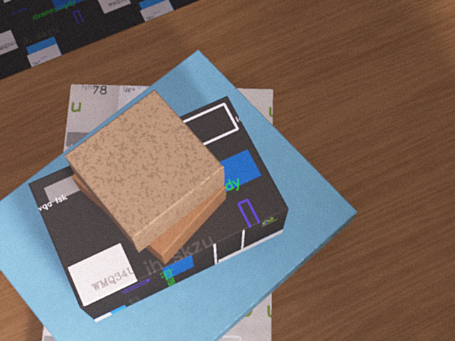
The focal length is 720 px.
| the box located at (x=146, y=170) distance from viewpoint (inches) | 15 |
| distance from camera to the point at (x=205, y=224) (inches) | 17 |
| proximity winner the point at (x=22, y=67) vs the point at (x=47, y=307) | point at (x=47, y=307) |
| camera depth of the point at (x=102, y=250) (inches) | 17 |
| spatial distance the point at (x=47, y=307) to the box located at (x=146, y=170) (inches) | 6 |
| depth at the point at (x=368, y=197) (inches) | 21 |
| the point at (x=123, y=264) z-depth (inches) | 17 |
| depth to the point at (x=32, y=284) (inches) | 19 |
